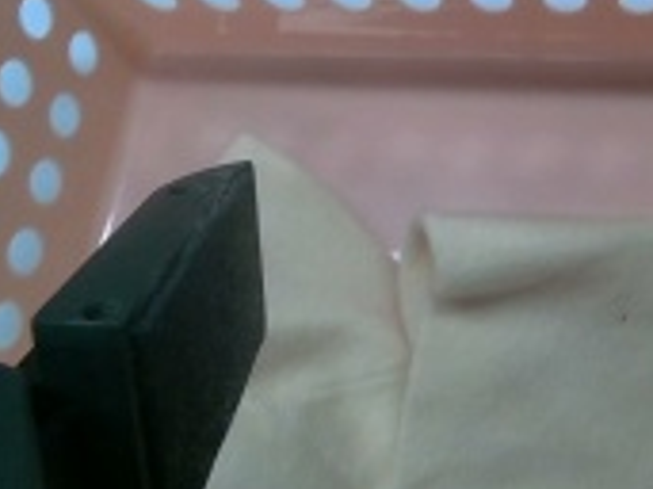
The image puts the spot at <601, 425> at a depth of 14 centimetres.
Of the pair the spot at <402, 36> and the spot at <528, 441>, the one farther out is the spot at <402, 36>.
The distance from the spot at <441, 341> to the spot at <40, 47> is 10 centimetres.
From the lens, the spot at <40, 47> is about 18 centimetres away.
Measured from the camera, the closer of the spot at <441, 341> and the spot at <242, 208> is the spot at <242, 208>.
